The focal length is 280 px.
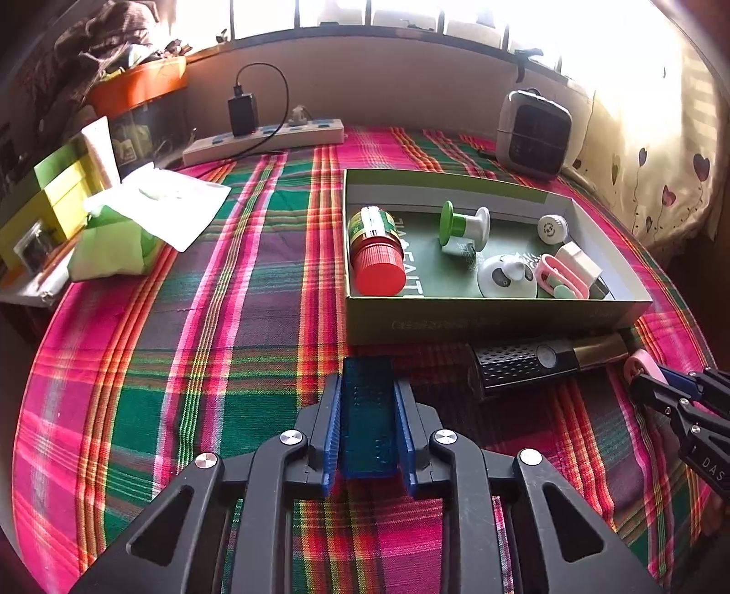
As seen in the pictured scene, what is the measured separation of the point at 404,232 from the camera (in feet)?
0.687

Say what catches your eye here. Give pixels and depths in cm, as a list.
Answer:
- plaid pink-and-green tablecloth (183, 366): 13.1 cm

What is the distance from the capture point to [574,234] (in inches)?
8.94

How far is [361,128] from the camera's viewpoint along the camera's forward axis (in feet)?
1.440

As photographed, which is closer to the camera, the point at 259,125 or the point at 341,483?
the point at 341,483

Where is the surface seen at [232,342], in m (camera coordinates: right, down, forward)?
(-0.073, 0.017, 0.143)

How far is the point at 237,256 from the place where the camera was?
0.190 metres

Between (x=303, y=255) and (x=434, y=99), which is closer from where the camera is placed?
(x=303, y=255)

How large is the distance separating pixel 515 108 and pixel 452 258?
302 mm

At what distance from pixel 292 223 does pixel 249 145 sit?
237 millimetres

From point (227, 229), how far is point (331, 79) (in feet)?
1.405

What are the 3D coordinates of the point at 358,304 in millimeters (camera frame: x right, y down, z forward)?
(-2, -3, 119)

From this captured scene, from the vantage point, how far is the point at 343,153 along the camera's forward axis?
333 mm

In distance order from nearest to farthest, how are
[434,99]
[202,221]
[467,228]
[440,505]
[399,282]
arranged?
[440,505], [399,282], [467,228], [202,221], [434,99]

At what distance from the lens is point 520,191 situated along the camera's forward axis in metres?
0.223

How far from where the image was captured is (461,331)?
13.8cm

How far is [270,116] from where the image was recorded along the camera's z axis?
451 millimetres

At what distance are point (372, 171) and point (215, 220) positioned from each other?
14.5 centimetres
